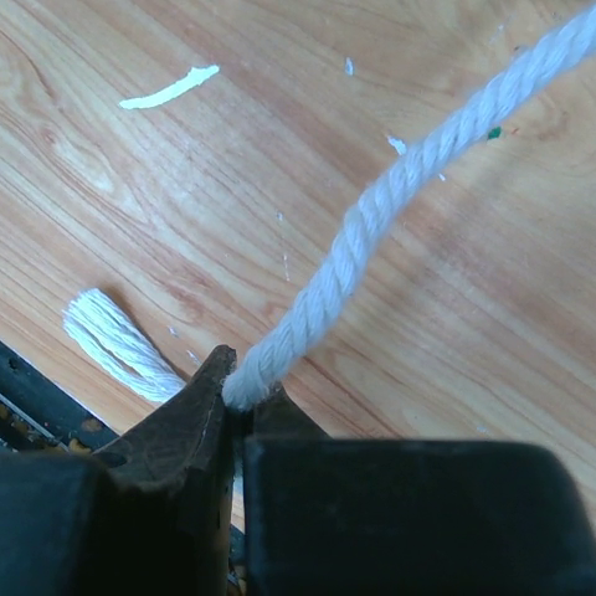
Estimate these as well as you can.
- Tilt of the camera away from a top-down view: 15°
